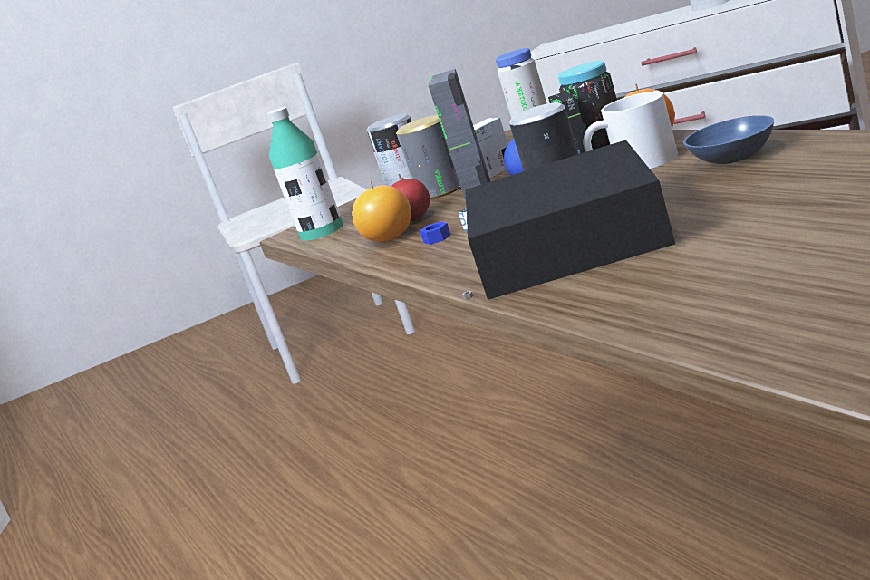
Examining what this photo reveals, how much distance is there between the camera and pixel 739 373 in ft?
2.429

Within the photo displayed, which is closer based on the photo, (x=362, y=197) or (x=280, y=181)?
(x=362, y=197)

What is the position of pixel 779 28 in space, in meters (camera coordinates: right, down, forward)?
(0.785, -0.596, 2.323)

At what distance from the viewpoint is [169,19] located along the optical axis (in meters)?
3.700

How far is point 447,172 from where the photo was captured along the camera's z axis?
1.510m

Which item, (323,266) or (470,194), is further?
(323,266)

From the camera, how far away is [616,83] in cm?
254.1

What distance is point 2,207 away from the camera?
366.6cm

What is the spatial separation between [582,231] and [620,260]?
50 millimetres

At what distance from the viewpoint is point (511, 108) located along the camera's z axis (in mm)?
1658

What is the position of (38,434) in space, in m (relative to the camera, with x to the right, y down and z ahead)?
(-1.309, 0.477, 3.367)

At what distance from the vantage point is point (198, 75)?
3.774 meters

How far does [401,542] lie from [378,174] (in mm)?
2236

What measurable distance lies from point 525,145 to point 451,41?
2853mm

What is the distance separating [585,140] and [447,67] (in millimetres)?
2828

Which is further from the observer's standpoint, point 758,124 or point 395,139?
point 395,139

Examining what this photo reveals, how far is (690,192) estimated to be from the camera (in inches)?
45.87

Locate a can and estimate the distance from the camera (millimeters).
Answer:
[429,156], 1496 millimeters

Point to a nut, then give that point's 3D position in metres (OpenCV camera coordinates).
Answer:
[435,233], at (0.001, -0.072, 1.298)
